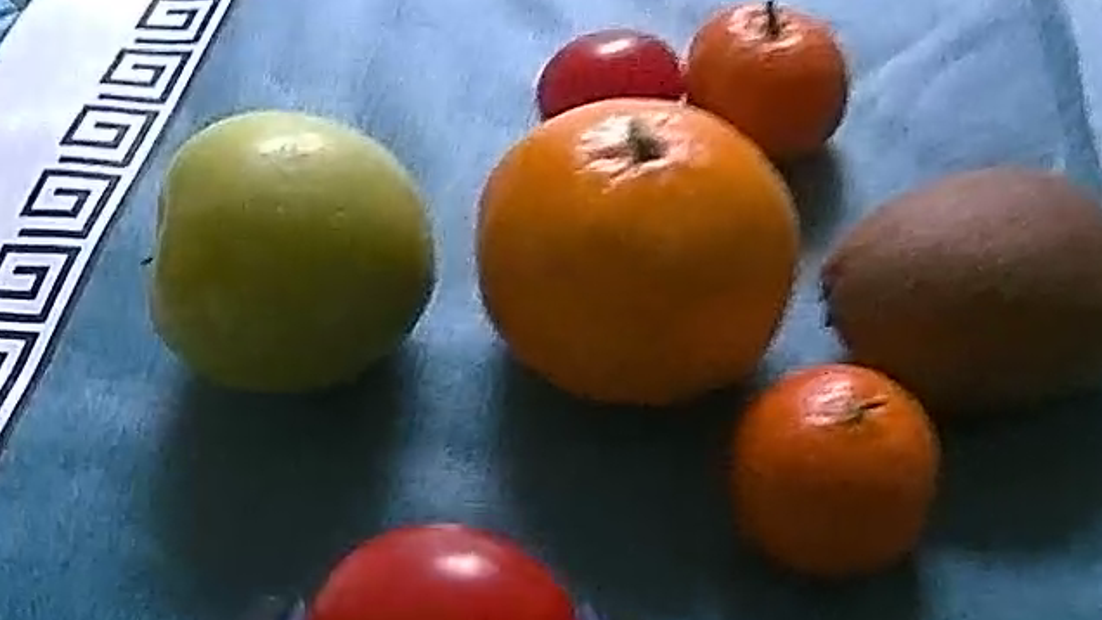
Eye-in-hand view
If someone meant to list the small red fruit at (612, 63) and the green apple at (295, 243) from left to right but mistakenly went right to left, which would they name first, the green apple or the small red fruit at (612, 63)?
the small red fruit
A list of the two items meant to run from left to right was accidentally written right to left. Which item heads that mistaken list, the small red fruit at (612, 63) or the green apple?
the small red fruit
